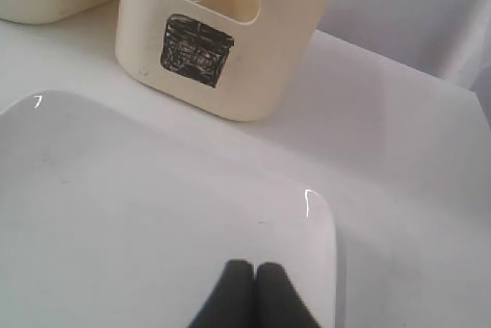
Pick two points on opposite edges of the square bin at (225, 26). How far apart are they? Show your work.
Real size ≈ 17.3 cm
Edge pixels: (118, 26), (316, 26)
Size in the image = 316 - 118 = 198 px
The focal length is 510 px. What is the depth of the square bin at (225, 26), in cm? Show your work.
Depth = focal length * real size / size in the image = 510 * 17.3 / 198 = 44.6 cm
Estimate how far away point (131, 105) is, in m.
0.44
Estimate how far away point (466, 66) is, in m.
0.75
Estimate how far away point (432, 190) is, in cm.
49.6
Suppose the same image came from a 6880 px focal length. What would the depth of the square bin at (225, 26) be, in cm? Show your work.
Depth = focal length * real size / size in the image = 6880 * 17.3 / 198 = 601.1 cm
